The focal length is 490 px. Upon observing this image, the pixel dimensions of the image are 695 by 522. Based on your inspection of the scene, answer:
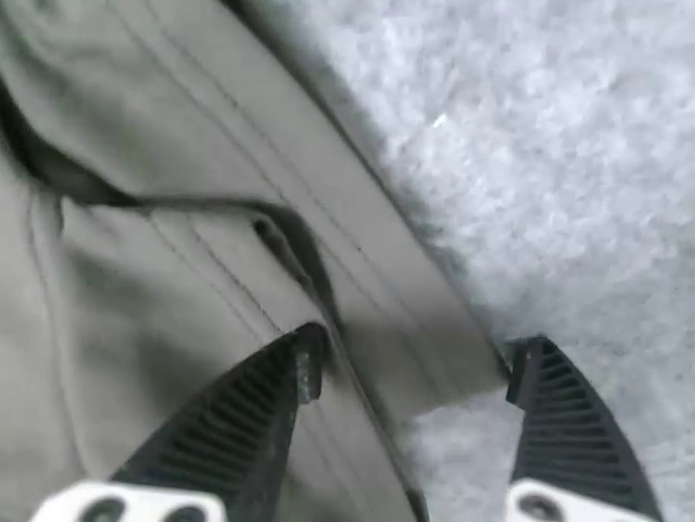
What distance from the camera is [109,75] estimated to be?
0.100 m

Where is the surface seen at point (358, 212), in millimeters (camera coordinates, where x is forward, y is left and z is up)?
(104, 0, 10)

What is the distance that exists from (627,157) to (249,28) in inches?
3.01

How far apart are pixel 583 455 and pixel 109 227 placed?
10.9 cm

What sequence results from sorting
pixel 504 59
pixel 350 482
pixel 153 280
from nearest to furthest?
pixel 504 59 → pixel 153 280 → pixel 350 482

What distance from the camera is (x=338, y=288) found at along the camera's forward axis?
4.47 inches

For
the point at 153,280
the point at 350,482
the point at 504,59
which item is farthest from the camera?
the point at 350,482

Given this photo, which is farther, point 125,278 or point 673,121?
point 125,278

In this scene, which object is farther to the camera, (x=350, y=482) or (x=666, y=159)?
(x=350, y=482)

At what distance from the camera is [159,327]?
125 mm

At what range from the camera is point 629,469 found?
0.081 metres

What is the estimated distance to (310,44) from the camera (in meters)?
0.094

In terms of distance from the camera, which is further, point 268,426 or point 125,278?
point 125,278

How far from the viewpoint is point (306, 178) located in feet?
0.336

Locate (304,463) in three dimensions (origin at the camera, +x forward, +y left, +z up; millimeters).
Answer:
(139, 15, -57)

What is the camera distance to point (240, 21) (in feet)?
0.298

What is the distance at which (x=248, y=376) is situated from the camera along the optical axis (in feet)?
0.344

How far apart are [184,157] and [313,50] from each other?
1.37 inches

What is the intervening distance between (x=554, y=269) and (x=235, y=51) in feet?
0.263

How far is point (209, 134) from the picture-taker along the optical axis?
101 millimetres

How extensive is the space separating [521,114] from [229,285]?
7.3cm

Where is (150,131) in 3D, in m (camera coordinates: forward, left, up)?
(0.102, 0.043, 0.027)

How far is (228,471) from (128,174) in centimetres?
6.5
